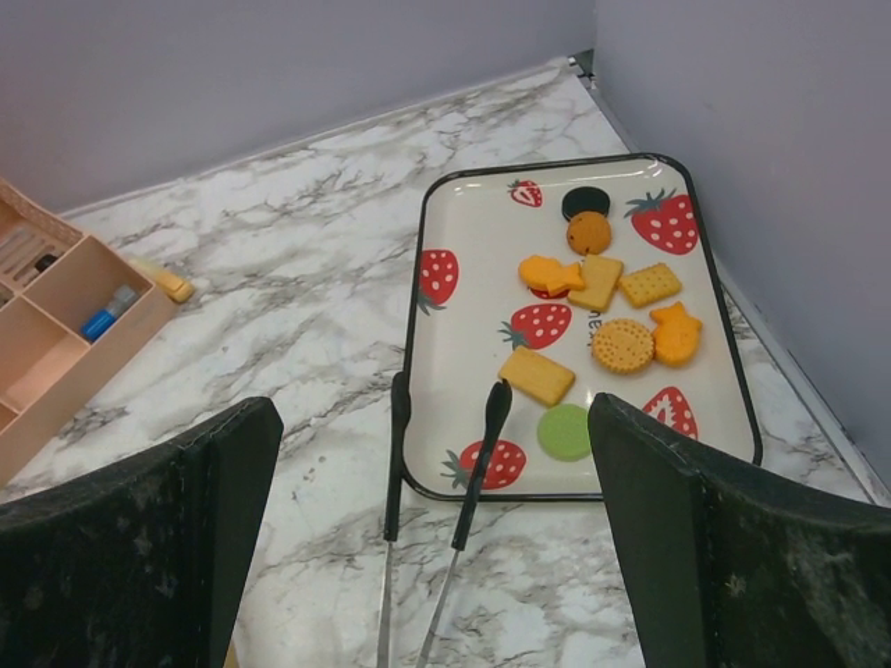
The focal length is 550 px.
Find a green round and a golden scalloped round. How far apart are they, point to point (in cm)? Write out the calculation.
Green round: at (564, 441), depth ≈ 41.1 cm
Golden scalloped round: at (623, 347), depth ≈ 43.4 cm
Gap in the image plane ≈ 8.8 cm
Depth gap = 43.4 - 41.1 = 2.3 cm
Distance = sqrt(gap in the image plane^2 + depth gap^2) = sqrt(8.8^2 + 2.3^2) = 9.1 cm
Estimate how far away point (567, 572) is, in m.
0.372
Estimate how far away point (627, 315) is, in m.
0.469
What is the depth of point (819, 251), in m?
0.391
